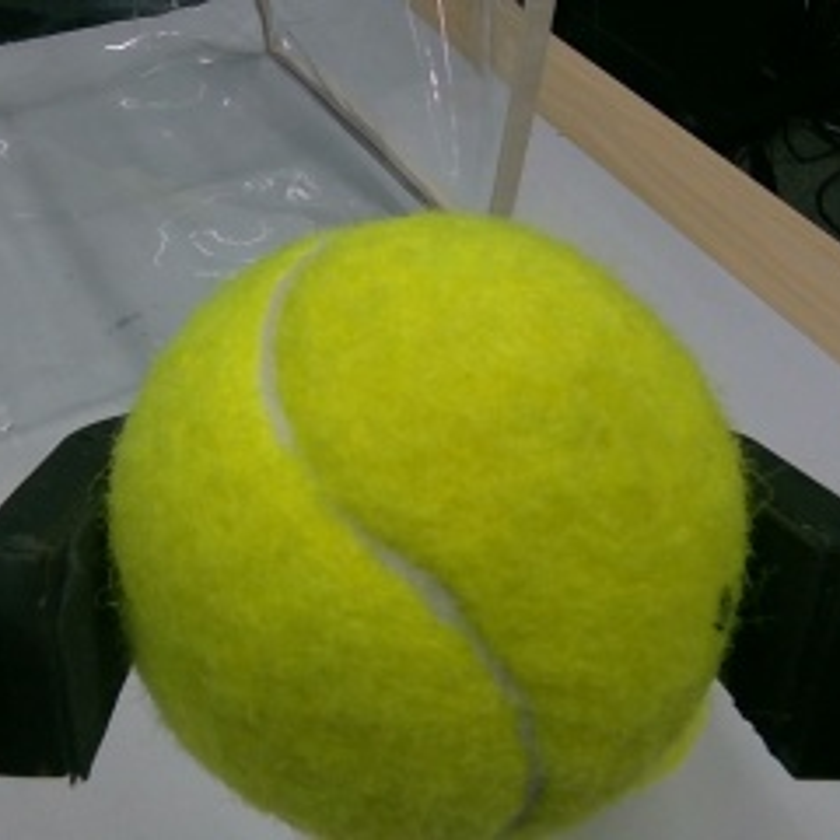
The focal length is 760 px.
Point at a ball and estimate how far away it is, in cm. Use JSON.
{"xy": [421, 526], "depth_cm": 5.8}
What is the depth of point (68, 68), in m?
0.411
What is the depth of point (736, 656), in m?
0.084
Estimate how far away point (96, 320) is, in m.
0.305
